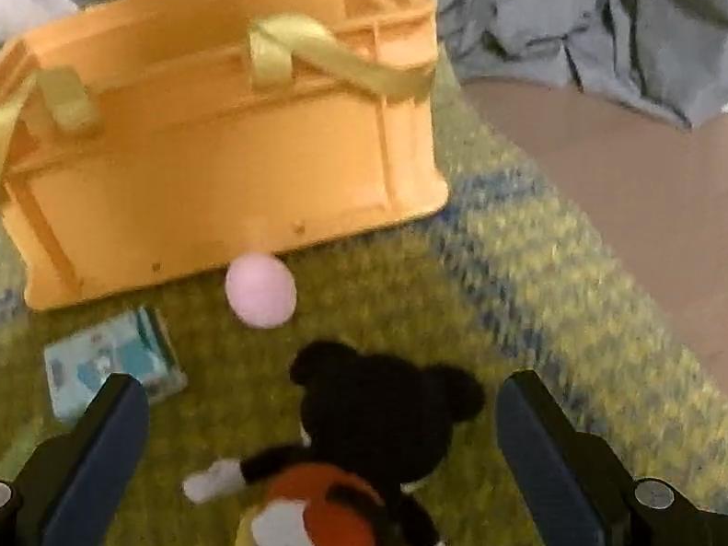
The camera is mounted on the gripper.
Q: Flicking between left and right images of a stereo camera here, which would appear to jump less: the black plush toy or the pink egg-shaped sponge?
A: The pink egg-shaped sponge.
Q: If the photo is cropped starting at the upper edge, would the black plush toy be removed before the pink egg-shaped sponge?
A: No.
Q: If this image loads line by line from the top down, which of the black plush toy or the pink egg-shaped sponge appears on screen first?
A: The pink egg-shaped sponge.
Q: Quick one: tapping the pink egg-shaped sponge to move it nearer the black plush toy. left or right side, as seen in the image?
A: Left.
Q: Seen by the camera, which item is not farther right, the black plush toy or the pink egg-shaped sponge?
A: The pink egg-shaped sponge.
